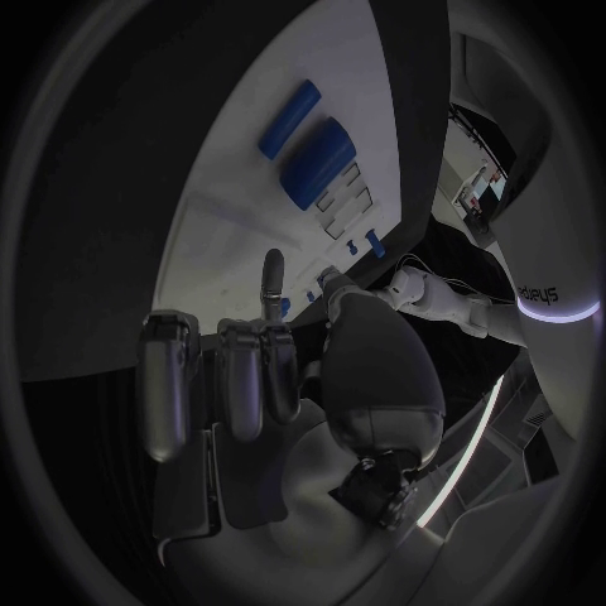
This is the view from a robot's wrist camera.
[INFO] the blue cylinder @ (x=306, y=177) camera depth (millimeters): 115
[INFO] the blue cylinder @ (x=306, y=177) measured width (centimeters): 3
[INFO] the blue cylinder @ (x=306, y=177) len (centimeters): 6
